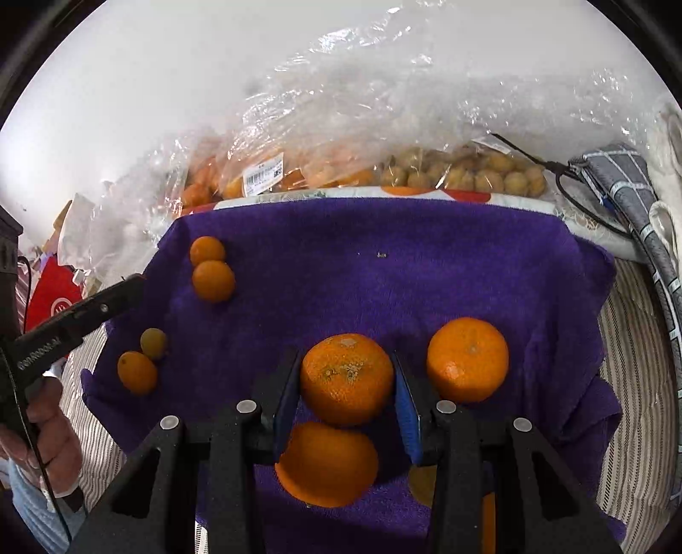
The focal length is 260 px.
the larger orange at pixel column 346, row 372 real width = 4 cm.
